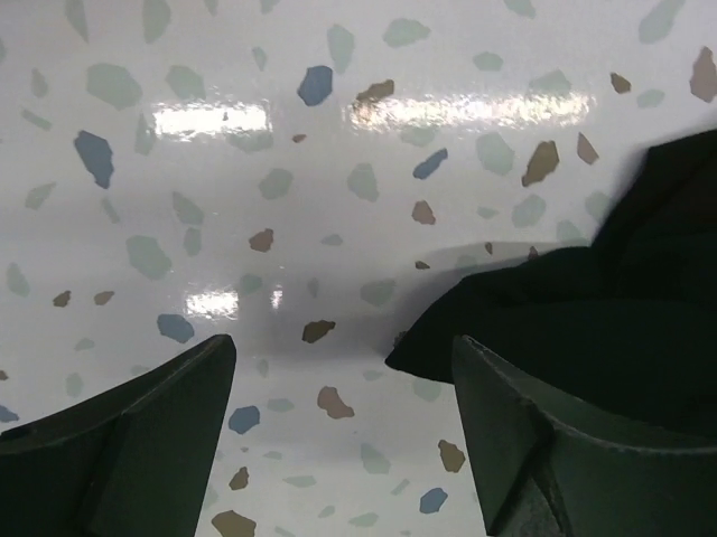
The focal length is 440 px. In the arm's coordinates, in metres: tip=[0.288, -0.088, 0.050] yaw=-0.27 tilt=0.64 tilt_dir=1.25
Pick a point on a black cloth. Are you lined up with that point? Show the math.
Black cloth: pixel (608, 319)
Going straight down, the gripper lands at: (341, 310)
Gap right in the image ≈ 0.112 m
Gap up in the image ≈ -0.001 m
Image right, in the arm's axes = (cos(yaw), sin(yaw)) = (cos(-0.27), sin(-0.27)) = (0.964, -0.267)
Image up, in the arm's axes = (-sin(yaw), cos(yaw)) = (0.267, 0.964)
Move = gap right * image right + gap up * image up = 0.112 * (0.964, -0.267) + (-0.001) * (0.267, 0.964) = (0.108, -0.031) m
Target = tip + move = (0.288, -0.088) + (0.108, -0.031) = (0.396, -0.119) m
Distance to move = sqrt(0.108^2 + (-0.031)^2) = 0.112 m
Lined up (within 0.02 m)? 0.112 >= 0.02, so no
